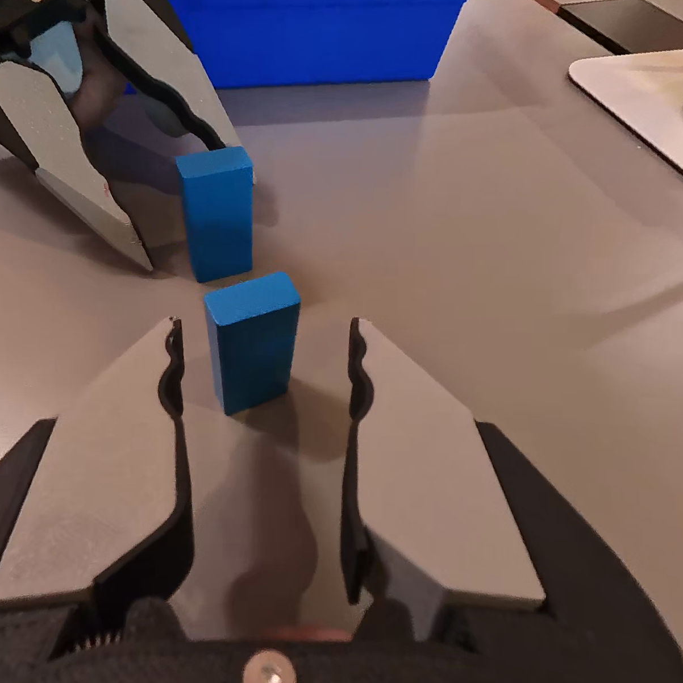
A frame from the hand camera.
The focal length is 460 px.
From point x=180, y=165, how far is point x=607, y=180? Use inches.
10.8

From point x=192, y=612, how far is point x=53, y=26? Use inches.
10.0

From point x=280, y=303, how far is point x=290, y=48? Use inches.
10.1

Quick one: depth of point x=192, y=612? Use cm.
14.0

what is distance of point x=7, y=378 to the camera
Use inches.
6.8

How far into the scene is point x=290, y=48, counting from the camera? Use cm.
32.2

